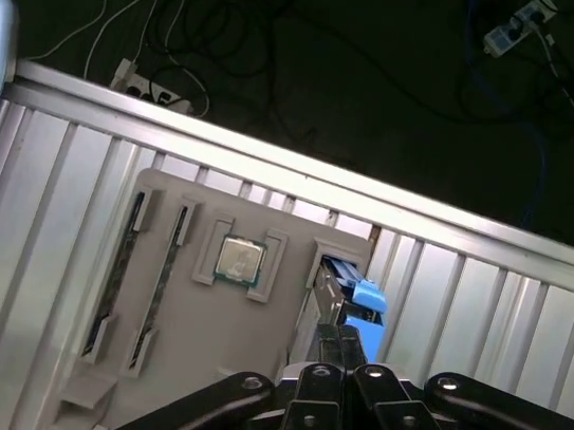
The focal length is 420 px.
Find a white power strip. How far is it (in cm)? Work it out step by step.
Position in the image: (499, 41)
Edges: (485, 52), (550, 1)
Size in pixels = sqrt((550 - 485)^2 + (52 - 1)^2) = 83 px
Real size ≈ 24.5 cm
Distance = focal length * real size / size in pixels = 420 * 24.5 / 83 = 124.0 cm
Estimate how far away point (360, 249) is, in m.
0.359
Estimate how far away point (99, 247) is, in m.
0.357
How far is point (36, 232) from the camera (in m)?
0.355
